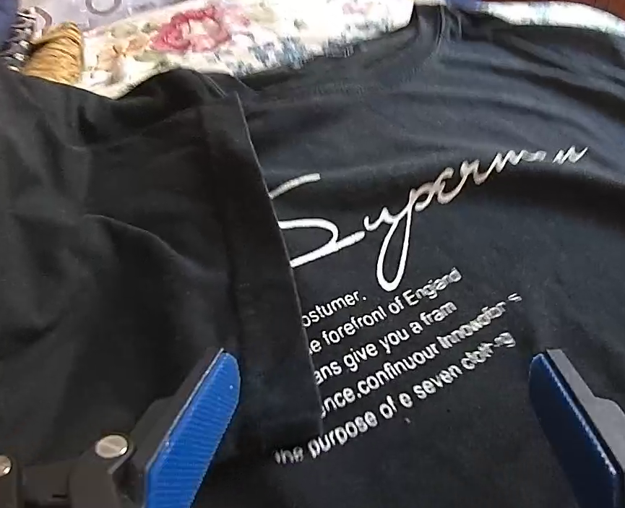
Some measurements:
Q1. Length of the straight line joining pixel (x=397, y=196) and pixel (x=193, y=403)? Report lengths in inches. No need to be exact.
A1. approximately 5 in

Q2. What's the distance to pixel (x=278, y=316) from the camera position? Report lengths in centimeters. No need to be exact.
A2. approximately 15 cm

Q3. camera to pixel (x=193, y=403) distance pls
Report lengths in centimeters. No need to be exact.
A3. approximately 9 cm

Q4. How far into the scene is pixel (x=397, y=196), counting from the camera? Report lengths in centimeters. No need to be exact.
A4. approximately 19 cm

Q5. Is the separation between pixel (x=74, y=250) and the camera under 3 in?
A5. no

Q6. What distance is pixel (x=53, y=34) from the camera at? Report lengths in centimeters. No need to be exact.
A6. approximately 27 cm

